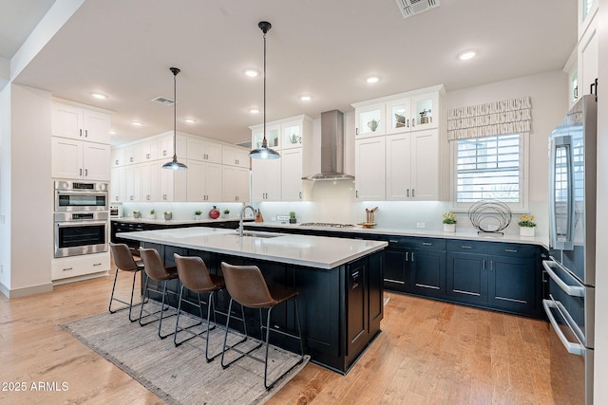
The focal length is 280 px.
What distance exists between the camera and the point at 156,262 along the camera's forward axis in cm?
282

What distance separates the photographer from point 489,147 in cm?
391

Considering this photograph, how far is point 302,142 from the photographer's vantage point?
534cm

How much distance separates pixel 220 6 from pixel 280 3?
0.50m

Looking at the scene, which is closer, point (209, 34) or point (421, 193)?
point (209, 34)

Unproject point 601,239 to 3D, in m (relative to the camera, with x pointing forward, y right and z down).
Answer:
(1.27, 1.33, 0.17)

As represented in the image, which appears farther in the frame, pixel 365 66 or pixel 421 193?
pixel 421 193

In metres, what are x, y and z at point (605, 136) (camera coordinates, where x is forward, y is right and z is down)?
(1.26, 1.34, -0.29)

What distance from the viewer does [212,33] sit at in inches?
107

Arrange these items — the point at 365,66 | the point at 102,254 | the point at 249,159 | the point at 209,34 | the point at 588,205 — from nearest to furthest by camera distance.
the point at 588,205 → the point at 209,34 → the point at 365,66 → the point at 102,254 → the point at 249,159

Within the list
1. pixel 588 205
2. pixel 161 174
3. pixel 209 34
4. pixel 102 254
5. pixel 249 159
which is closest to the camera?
pixel 588 205

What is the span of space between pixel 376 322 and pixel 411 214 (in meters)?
2.22

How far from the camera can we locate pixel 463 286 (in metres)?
3.61

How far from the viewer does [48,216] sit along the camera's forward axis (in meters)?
4.24

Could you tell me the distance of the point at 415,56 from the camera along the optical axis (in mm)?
3143

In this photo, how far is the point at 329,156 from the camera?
16.6ft

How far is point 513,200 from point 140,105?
5839mm

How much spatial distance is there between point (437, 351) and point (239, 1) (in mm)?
3435

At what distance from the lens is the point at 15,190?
392 centimetres

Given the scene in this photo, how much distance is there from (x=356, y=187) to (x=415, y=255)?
1.41m

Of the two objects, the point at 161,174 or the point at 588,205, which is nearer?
the point at 588,205

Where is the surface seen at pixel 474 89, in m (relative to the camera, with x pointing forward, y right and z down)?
(4.02, 2.41, -1.60)

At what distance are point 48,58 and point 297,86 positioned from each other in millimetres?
2896
